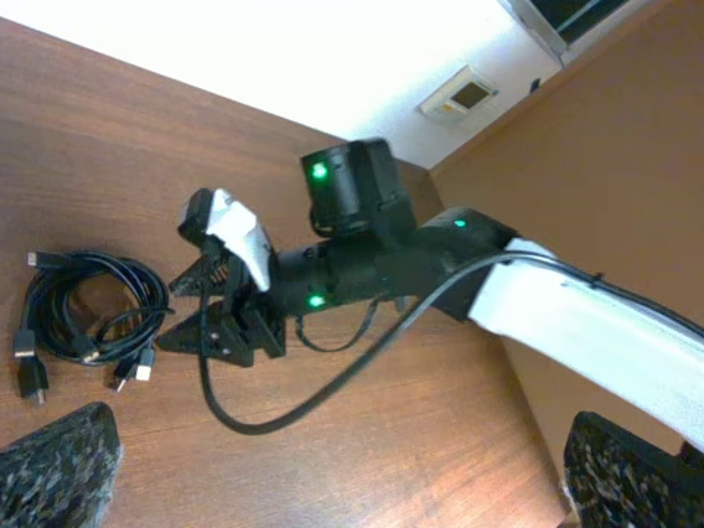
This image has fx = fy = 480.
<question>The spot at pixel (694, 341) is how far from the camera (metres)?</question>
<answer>That's 0.299 metres.</answer>
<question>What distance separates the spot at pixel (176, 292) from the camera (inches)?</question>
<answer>17.3 inches from the camera.</answer>
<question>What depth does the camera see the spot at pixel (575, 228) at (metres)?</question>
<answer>Looks like 0.970 metres.</answer>
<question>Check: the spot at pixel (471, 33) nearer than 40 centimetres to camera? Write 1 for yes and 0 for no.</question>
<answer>0</answer>
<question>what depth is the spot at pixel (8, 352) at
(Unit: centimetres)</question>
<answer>About 39.3 centimetres.</answer>
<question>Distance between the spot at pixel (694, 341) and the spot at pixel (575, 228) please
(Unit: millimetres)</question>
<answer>It comes to 723 millimetres.</answer>
